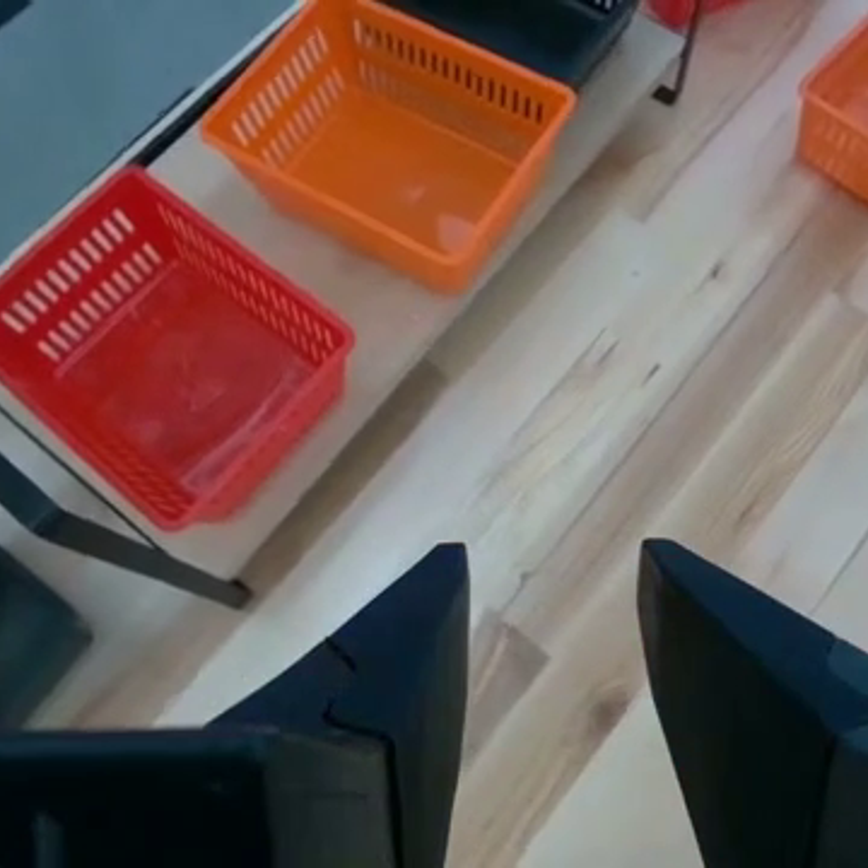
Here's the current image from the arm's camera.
**From the camera's view, to reach the red basket located at (x=169, y=353), which way must the orange basket located at (x=384, y=128) travel horizontally?**
Left.

**Relative to the red basket located at (x=169, y=353), is the orange basket located at (x=384, y=128) up or down in the image?**
Up.

